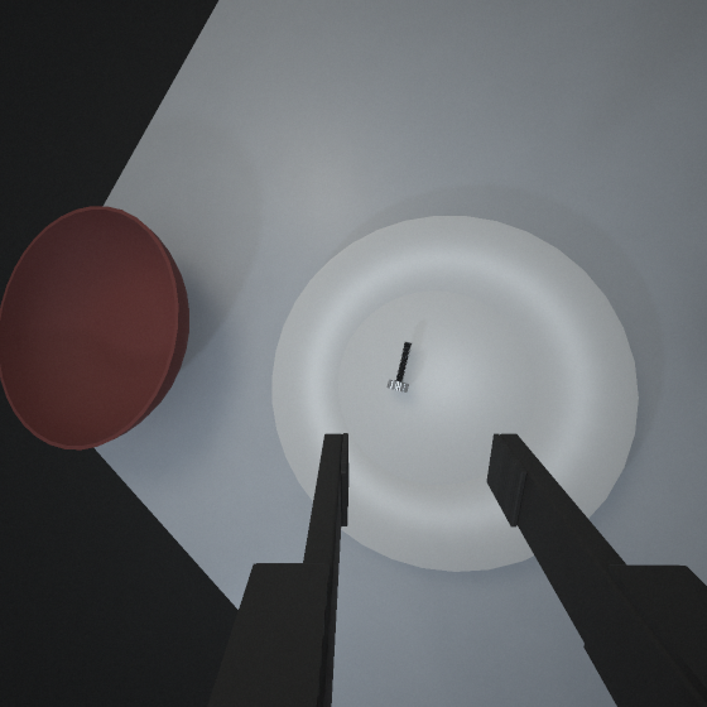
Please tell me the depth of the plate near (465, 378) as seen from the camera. 22.4 cm
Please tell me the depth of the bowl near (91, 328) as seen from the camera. 32.1 cm
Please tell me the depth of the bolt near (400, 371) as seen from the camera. 22.8 cm
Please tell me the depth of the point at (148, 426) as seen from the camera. 30.0 cm
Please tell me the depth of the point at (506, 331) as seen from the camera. 21.9 cm
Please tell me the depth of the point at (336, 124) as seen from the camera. 27.0 cm
